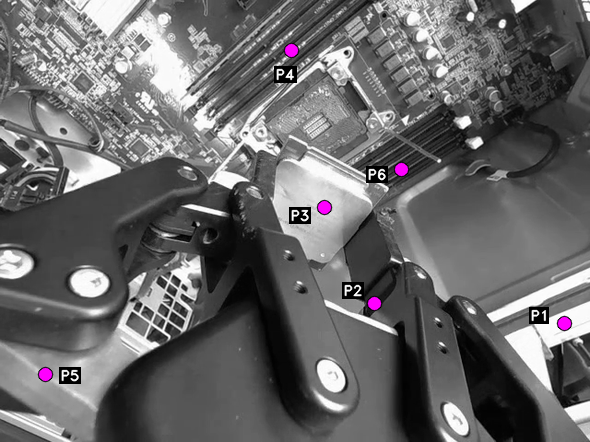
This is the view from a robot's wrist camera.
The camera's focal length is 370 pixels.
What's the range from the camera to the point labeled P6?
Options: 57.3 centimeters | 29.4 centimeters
29.4 centimeters
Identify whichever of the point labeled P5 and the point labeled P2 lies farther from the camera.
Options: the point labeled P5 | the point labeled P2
the point labeled P2
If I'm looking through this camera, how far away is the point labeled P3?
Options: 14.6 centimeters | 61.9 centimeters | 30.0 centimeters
14.6 centimeters
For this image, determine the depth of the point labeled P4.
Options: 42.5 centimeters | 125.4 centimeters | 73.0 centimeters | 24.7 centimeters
24.7 centimeters
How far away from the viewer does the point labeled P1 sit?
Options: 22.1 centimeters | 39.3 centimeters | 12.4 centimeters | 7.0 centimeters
39.3 centimeters
